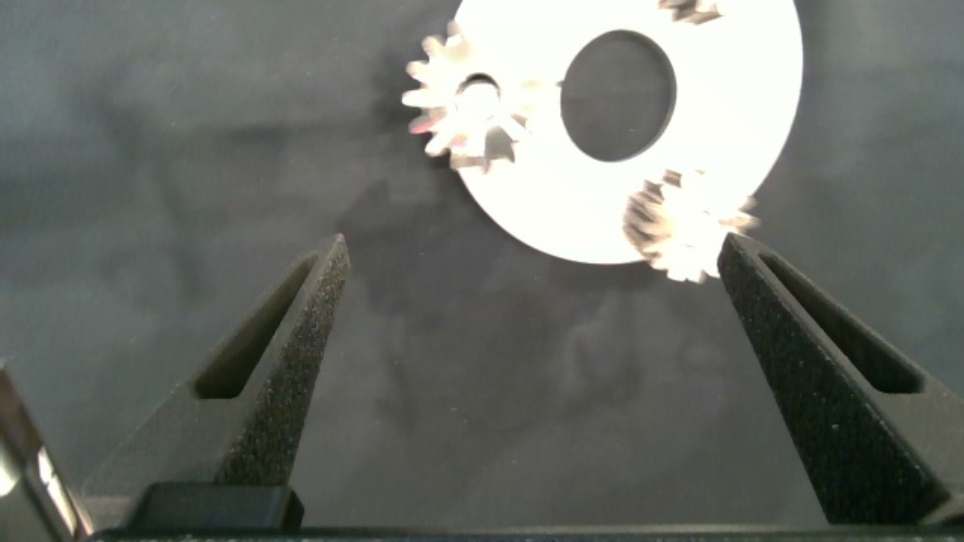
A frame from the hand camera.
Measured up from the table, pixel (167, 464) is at 0.158 metres.
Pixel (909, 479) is 0.159 metres above the table.
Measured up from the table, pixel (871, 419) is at 0.150 metres.
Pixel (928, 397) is 0.147 metres above the table.
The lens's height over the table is 0.211 metres.
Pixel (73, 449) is 0.000 metres above the table.
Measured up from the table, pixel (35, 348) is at 0.000 metres.
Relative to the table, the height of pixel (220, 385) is 0.141 metres.
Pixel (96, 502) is 0.163 metres above the table.
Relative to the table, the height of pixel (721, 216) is 0.024 metres.
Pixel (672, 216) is 0.021 metres above the table.
